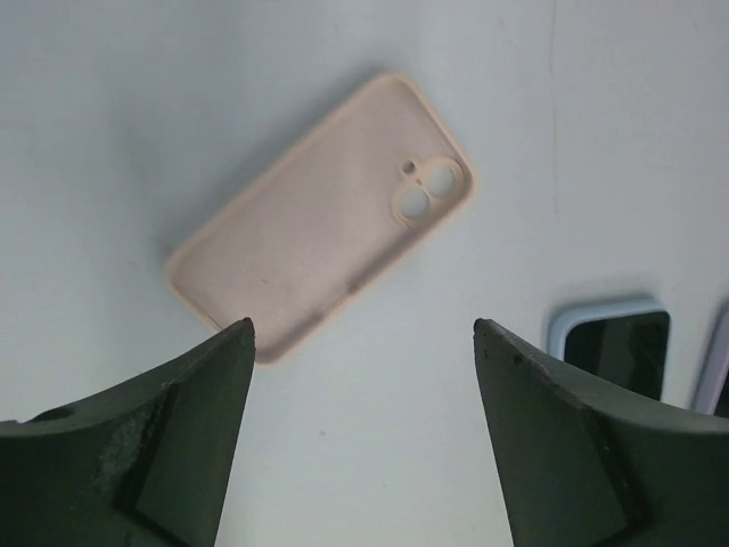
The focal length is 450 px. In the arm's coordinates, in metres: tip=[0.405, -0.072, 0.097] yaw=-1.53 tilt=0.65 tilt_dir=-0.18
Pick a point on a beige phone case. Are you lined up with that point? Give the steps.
Beige phone case: at (333, 213)
Going straight down, the gripper lands at: (337, 270)
Offset right in the image ≈ -0.001 m
Offset up in the image ≈ 0.029 m
Image right, in the arm's axes = (cos(yaw), sin(yaw)) = (cos(-1.53), sin(-1.53)) = (0.041, -0.999)
Image up, in the arm's axes = (-sin(yaw), cos(yaw)) = (0.999, 0.041)
Move = offset right × image right + offset up × image up = -0.001 × (0.041, -0.999) + 0.029 × (0.999, 0.041) = (0.029, 0.002) m
New position = tip + move = (0.405, -0.072) + (0.029, 0.002) = (0.434, -0.070) m
Distance to move = √(0.029² + 0.002²) = 0.029 m
Lined up (within 0.02 m)? 0.029 ≥ 0.02, so no
